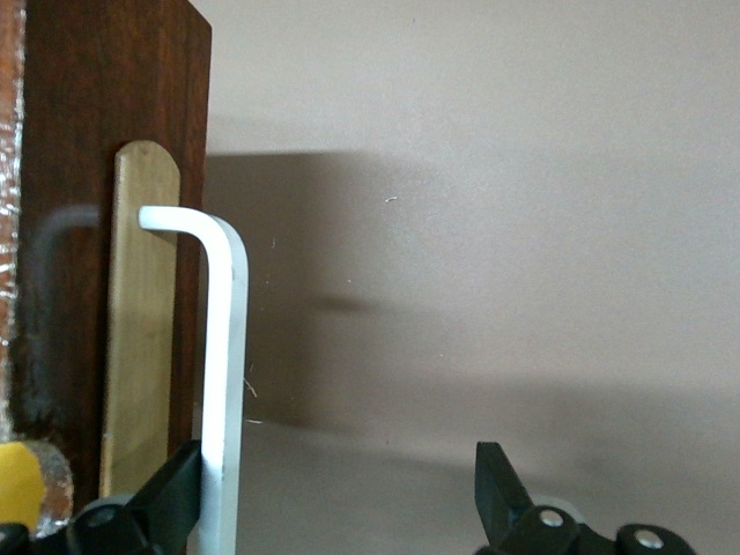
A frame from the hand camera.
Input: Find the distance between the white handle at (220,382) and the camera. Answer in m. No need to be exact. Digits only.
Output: 0.14
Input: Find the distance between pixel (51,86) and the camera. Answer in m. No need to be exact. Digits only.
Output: 0.13
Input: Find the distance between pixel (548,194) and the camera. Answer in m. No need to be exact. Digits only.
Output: 0.25
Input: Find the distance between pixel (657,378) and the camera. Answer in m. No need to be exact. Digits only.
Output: 0.24
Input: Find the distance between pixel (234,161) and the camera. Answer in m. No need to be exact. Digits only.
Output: 0.30
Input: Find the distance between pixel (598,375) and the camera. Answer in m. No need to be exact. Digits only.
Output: 0.25
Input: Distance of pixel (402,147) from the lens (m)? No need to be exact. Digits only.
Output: 0.27
